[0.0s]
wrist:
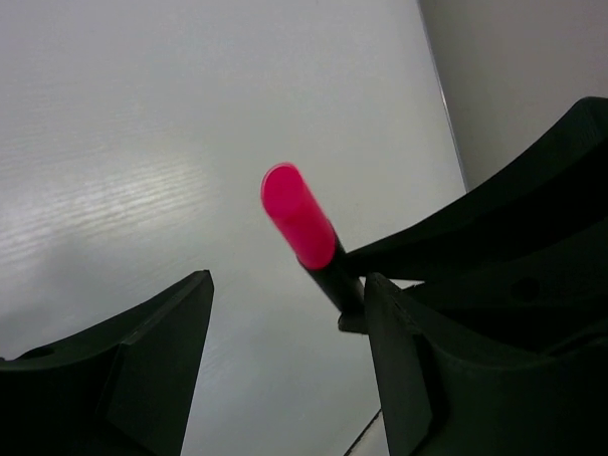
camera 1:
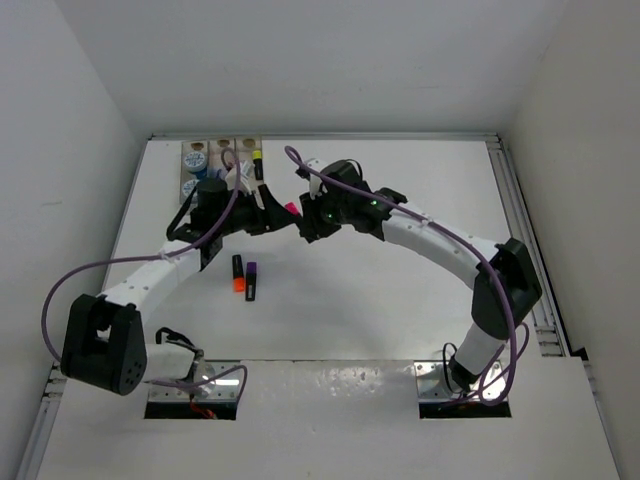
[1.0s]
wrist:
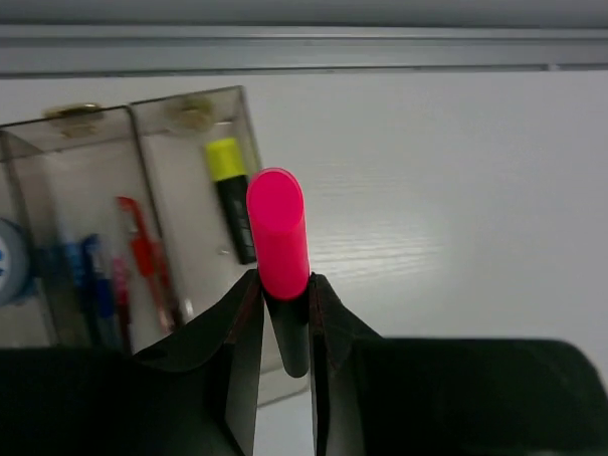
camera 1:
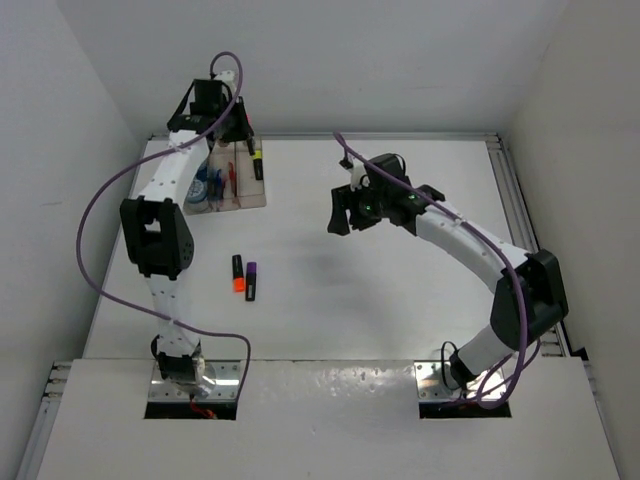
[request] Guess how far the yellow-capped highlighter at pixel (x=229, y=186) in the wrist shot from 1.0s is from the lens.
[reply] 32.1 centimetres.
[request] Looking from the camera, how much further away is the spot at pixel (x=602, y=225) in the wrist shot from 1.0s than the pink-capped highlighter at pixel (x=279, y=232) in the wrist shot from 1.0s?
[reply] 32.5 centimetres.
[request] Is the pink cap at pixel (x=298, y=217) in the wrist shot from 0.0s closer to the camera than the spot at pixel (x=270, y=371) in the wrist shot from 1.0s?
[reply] Yes.
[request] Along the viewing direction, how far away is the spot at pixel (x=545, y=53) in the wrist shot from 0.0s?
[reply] 64.6 centimetres.
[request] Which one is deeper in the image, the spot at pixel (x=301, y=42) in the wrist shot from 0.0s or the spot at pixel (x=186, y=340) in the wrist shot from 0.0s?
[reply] The spot at pixel (x=301, y=42) in the wrist shot from 0.0s.
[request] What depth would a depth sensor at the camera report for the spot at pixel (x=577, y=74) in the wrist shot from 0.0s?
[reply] 63.0 centimetres.
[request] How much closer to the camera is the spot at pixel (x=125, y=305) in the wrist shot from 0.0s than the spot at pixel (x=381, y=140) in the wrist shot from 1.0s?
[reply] 9.3 centimetres.
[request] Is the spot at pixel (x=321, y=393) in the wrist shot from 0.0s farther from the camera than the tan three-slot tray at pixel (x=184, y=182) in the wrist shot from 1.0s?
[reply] Yes.
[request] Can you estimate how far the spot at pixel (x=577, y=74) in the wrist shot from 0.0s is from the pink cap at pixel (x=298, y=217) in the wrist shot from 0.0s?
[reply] 70.5 centimetres.
